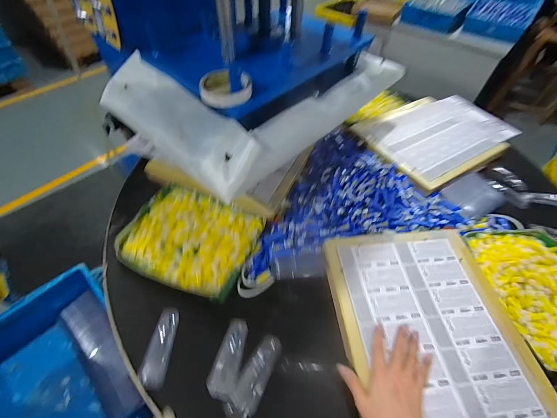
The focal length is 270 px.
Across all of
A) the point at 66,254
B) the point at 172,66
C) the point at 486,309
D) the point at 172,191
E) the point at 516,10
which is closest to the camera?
the point at 486,309

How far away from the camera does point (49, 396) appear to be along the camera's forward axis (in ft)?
2.05

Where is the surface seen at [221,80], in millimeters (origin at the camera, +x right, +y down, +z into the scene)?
(-101, -226, 479)

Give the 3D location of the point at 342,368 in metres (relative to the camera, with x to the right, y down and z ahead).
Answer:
(0.098, 0.241, 0.412)

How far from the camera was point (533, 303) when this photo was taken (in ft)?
1.72

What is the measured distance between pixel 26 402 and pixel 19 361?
106 mm

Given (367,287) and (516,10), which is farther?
(516,10)

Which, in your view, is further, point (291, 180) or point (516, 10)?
point (516, 10)

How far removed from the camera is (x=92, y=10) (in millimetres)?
689

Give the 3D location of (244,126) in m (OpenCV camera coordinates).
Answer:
(-0.061, -0.148, 0.489)

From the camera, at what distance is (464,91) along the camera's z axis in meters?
2.16

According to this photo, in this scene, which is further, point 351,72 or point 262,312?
point 351,72

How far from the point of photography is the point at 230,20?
20.19 inches

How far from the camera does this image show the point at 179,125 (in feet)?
1.72

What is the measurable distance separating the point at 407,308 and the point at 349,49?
0.59 meters

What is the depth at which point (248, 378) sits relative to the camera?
43.0 cm

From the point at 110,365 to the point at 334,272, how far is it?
1.958ft

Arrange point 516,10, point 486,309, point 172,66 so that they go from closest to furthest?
point 486,309 < point 172,66 < point 516,10

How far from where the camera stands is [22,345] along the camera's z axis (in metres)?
0.69

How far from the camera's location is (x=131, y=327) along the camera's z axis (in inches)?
19.28

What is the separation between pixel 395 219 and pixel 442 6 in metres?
2.35

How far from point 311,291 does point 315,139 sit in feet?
1.05

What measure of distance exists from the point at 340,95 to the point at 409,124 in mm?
346
